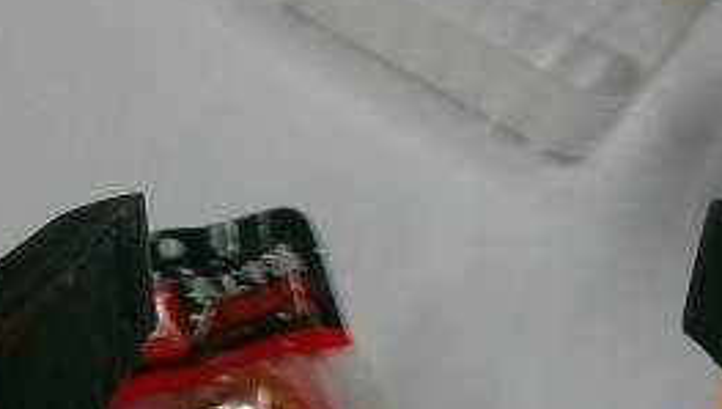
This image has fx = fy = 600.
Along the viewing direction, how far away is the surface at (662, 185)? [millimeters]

approx. 316 millimeters

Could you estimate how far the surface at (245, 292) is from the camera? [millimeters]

approx. 230 millimeters

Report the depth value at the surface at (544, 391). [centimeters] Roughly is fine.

approx. 23 centimeters

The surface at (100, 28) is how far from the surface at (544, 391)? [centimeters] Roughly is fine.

approx. 30 centimeters

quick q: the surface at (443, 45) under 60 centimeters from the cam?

yes

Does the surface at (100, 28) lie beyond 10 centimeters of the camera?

yes

